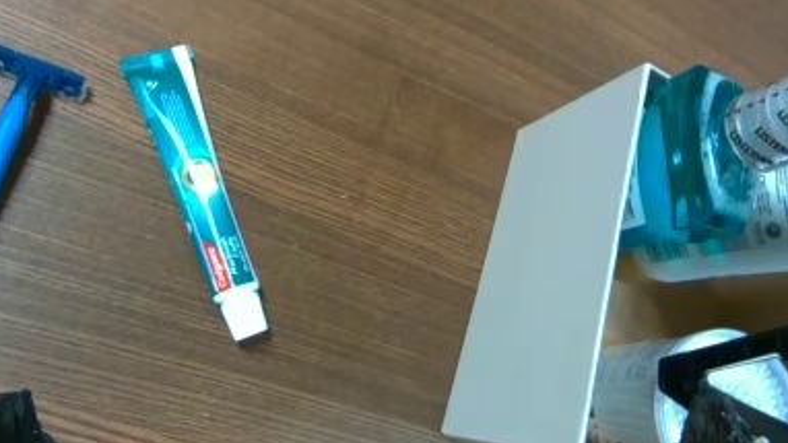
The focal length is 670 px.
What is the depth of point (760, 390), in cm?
26.6
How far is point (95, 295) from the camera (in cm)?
29.2
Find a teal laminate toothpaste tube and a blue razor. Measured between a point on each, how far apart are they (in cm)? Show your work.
Teal laminate toothpaste tube: pixel (161, 69), depth ~ 31.8 cm
Blue razor: pixel (42, 77), depth ~ 29.3 cm
Difference across the image ~ 4.6 cm
Depth difference = 31.8 - 29.3 = 2.5 cm
Straight-line distance = sqrt(difference across the image**2 + depth difference**2) = sqrt(4.6**2 + 2.5**2) = 5.2 cm
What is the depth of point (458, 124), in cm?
39.1
